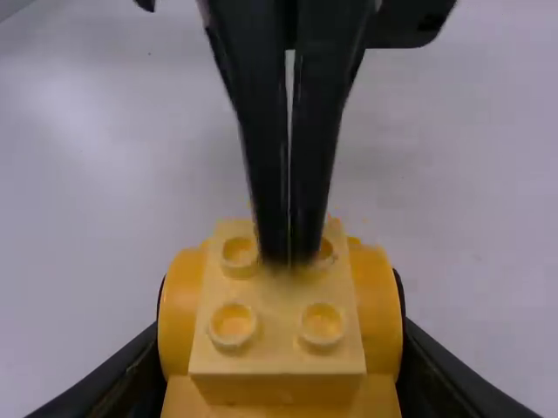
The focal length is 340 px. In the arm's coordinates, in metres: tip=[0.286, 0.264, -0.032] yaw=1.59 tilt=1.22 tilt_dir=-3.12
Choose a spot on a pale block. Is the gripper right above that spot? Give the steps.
Pale block: at (277, 340)
Spot straight below the gripper: (282, 338)
Error right in the picture ≈ 0.000 m
Error up in the picture ≈ -0.013 m
Picture right, in the arm's axes = (cos(yaw), sin(yaw)) = (cos(1.59), sin(1.59)) = (-0.019, 1.000)
Picture up, in the arm's axes = (-sin(yaw), cos(yaw)) = (-1.000, -0.019)
Move = error right × picture right + error up × picture up = 0.000 × (-0.019, 1.000) + (-0.013) × (-1.000, -0.019) = (0.013, 0.000) m
New position = tip + move = (0.286, 0.264) + (0.013, 0.000) = (0.299, 0.264) m
Distance to move = √(0.013² + 0.000²) = 0.013 m
Lined up (within 0.02 m)? 0.013 < 0.02, so yes
